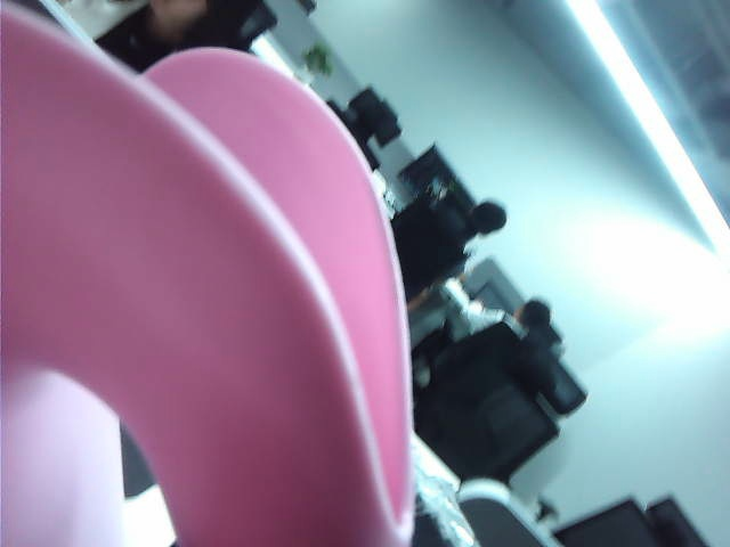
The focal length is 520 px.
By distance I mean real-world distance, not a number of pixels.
**Question:** The spot at pixel (623,392) to the spot at pixel (470,501), how far? Round it. Say it as you would aloud.
**Answer:** Three hundred eighty-one centimetres

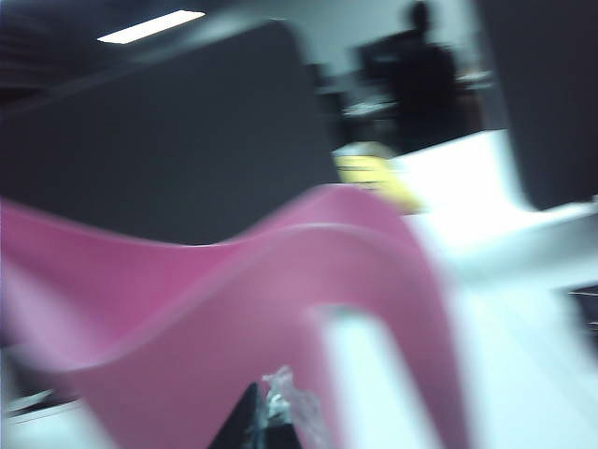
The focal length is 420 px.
**Question:** The spot at pixel (436,133) to the spot at pixel (395,61), how far? Round it. Say it as you would aloud.
**Answer:** Sixty-two centimetres

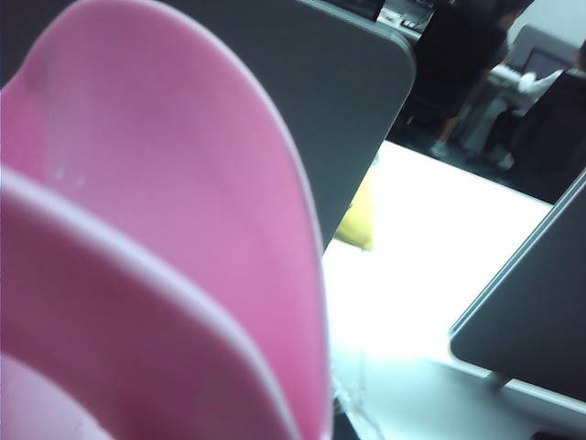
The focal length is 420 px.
**Question:** The spot at pixel (363,85) to the spot at pixel (495,135), how far? Round it. Say it as you would aloud.
**Answer:** Three hundred seventy-eight centimetres

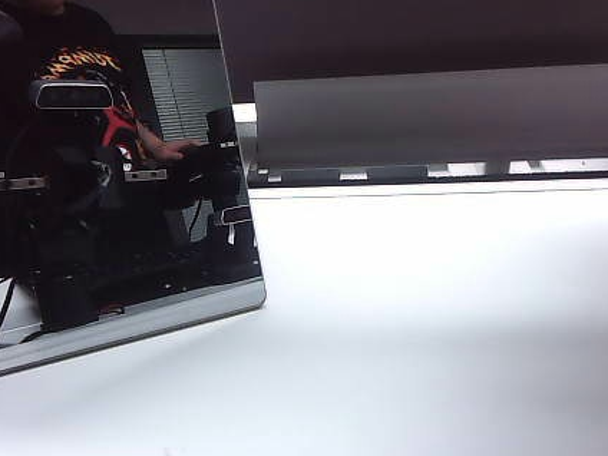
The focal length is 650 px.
**Question:** The spot at pixel (81,27) to the spot at pixel (314,149), how far? Round it. Say it as you would aloud.
**Answer:** Twenty-eight centimetres

